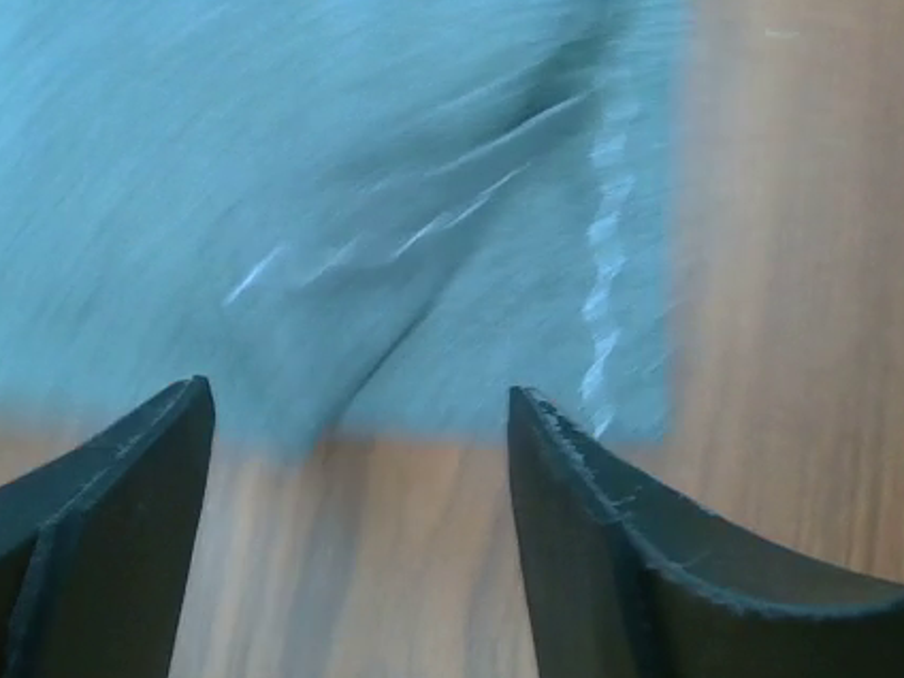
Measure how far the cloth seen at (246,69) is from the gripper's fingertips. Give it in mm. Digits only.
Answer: 142
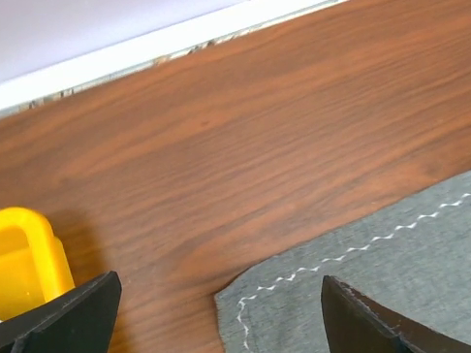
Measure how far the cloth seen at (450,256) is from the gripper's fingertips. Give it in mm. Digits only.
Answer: 236
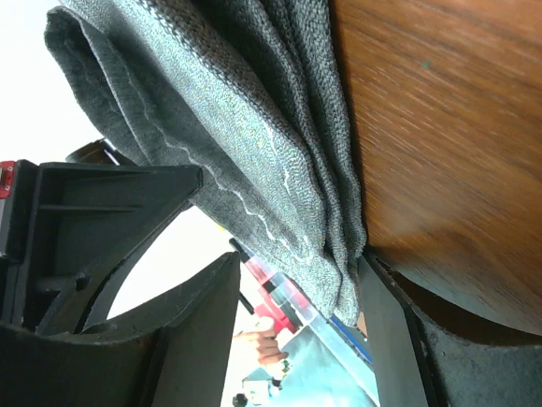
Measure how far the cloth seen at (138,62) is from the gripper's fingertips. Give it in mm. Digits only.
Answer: 105
